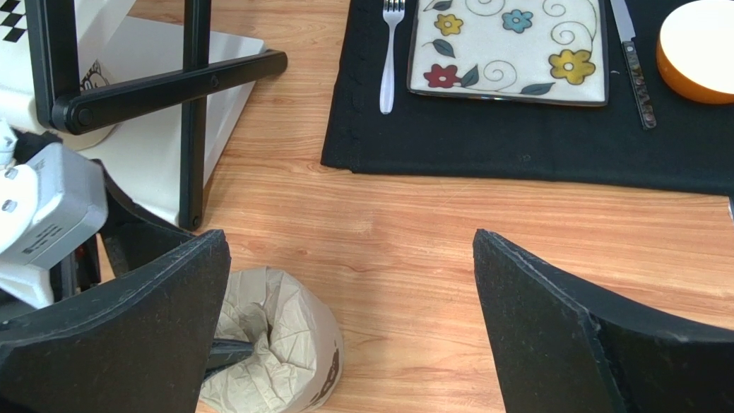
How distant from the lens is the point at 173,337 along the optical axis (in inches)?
4.16

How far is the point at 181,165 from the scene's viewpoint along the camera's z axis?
0.433m

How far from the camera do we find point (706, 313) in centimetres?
41.1

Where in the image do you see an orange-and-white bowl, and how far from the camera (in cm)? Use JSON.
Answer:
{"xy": [727, 46], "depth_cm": 46.1}

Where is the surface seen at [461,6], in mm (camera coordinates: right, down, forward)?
(115, -244, 547)

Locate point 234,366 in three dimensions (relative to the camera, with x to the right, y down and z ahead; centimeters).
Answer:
(-9.1, 10.9, 31.2)

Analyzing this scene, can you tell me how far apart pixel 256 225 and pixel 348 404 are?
0.646 ft

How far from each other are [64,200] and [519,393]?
177 mm

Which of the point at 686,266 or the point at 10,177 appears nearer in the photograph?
the point at 10,177

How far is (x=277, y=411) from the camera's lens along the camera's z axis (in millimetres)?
304

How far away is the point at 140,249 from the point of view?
0.999 feet

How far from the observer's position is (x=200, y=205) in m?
0.469

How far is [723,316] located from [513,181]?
0.211 metres

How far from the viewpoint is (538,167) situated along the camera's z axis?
462mm

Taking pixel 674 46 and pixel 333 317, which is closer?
pixel 333 317

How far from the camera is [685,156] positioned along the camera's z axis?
45.7 cm

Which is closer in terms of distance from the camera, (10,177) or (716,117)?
(10,177)

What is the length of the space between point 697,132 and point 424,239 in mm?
297
